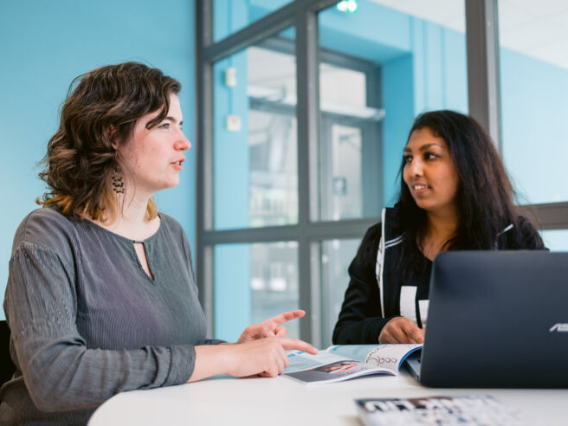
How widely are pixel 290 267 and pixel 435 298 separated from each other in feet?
8.53

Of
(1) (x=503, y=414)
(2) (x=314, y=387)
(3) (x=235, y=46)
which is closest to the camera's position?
(1) (x=503, y=414)

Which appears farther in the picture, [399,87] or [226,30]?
[226,30]

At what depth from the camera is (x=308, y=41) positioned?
9.97ft

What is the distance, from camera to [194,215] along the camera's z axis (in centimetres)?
386

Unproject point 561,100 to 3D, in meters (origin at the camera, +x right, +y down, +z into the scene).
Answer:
(1.11, -0.45, 2.02)

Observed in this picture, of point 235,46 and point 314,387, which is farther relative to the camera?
point 235,46

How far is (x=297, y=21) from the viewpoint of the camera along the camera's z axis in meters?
3.10

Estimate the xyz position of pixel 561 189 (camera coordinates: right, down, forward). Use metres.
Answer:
(1.08, -0.09, 1.97)

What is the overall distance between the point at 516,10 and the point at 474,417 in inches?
80.3

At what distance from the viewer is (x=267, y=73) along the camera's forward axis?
3.64 m

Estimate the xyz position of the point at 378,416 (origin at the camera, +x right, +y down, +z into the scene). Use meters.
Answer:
(0.12, 0.25, 0.62)

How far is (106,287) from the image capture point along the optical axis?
1159 mm

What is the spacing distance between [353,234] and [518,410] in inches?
81.7

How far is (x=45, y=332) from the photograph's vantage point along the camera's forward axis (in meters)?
0.95

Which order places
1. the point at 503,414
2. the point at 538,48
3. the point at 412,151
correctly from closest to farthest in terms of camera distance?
the point at 503,414 → the point at 412,151 → the point at 538,48

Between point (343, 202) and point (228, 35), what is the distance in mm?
1589

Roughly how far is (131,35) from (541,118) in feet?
8.78

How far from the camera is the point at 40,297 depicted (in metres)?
1.00

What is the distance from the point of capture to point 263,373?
994 mm

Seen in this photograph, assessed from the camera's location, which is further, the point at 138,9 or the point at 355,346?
the point at 138,9

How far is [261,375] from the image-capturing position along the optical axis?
3.28 feet

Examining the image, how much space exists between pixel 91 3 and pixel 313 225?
206 cm
